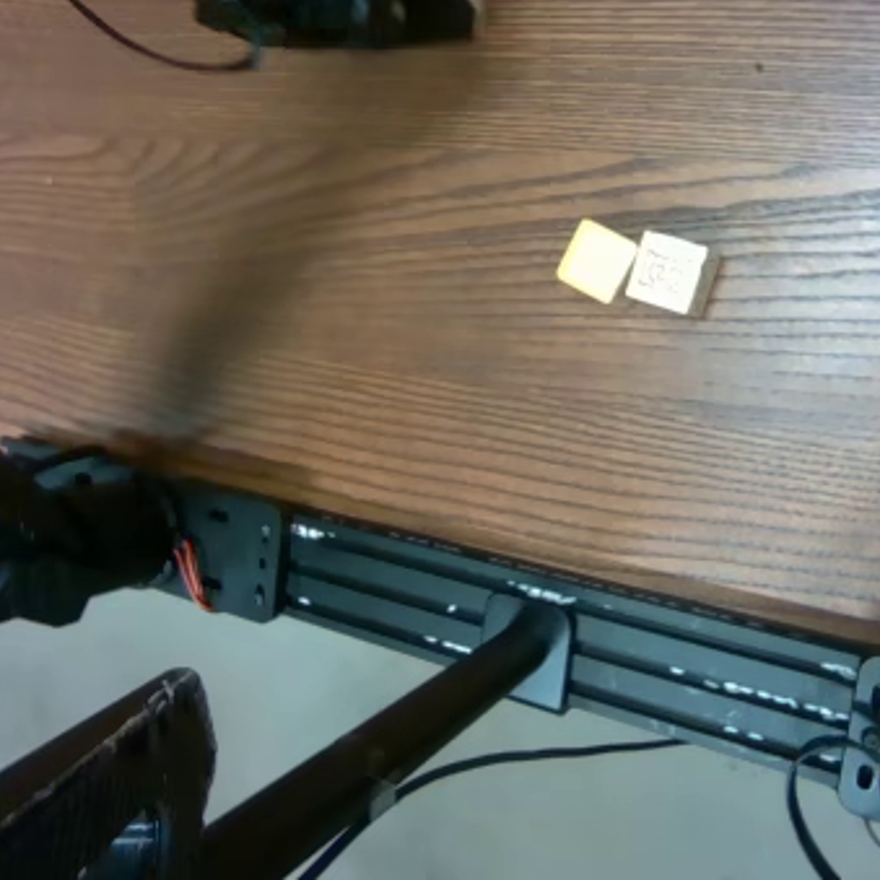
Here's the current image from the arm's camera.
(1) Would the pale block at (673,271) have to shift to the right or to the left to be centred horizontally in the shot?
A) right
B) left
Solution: B)
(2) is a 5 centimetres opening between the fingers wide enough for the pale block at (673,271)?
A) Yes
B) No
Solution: A)
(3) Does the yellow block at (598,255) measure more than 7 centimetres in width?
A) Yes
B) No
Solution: B)
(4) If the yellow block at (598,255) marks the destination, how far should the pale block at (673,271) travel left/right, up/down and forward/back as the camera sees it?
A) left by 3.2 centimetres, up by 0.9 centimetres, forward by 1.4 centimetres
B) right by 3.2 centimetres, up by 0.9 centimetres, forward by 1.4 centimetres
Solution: A)
